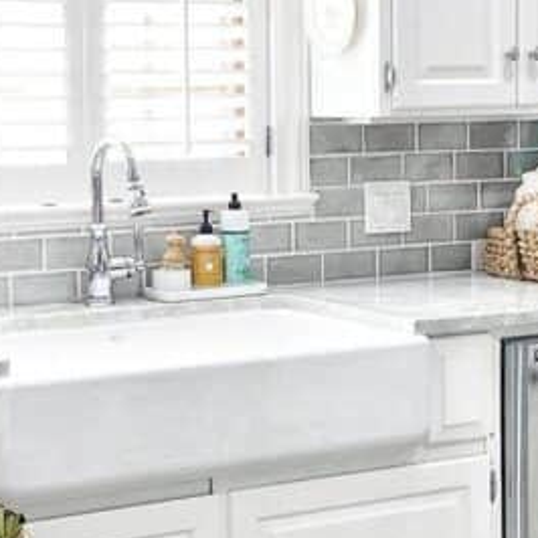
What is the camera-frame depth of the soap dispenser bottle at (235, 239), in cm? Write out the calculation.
Edge pixels: (231, 195), (240, 285)
Real span across the line of sight ≈ 20.1 cm
Span in pixels = √((240 − 231)² + (285 − 195)²) = 90 px
Focal length ≈ 1710 px
Depth = focal length × real span ÷ span in pixels = 1710 × 20.1 ÷ 90 = 381.9 cm
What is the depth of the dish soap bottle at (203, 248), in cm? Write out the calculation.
Edge pixels: (205, 209), (209, 289)
Real span across the line of sight ≈ 17.5 cm
Span in pixels = √((209 − 205)² + (289 − 209)²) = 80 px
Depth = focal length × real span ÷ span in pixels = 1710 × 17.5 ÷ 80 = 374.1 cm
